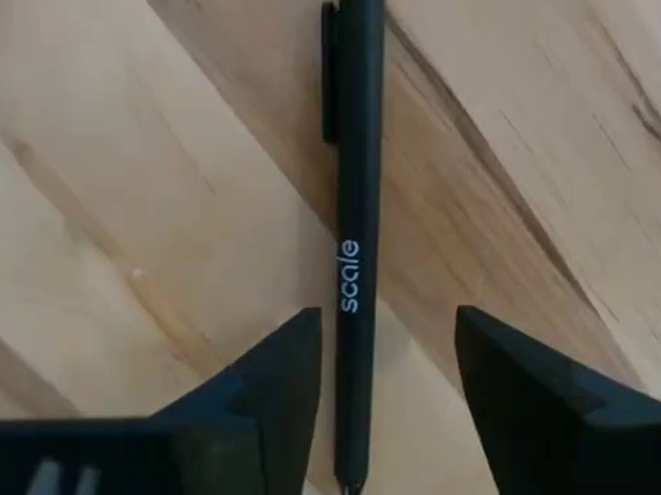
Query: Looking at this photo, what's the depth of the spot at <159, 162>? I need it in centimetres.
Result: It's roughly 11.1 cm from the lens.
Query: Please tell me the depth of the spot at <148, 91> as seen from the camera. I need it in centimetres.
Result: That's 10.6 cm.
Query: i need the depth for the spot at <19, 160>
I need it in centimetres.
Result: Its depth is about 11.2 cm.
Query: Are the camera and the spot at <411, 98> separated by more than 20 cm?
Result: no
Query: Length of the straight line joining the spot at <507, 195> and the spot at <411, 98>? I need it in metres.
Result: approx 0.035 m
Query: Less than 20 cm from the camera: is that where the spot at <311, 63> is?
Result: yes
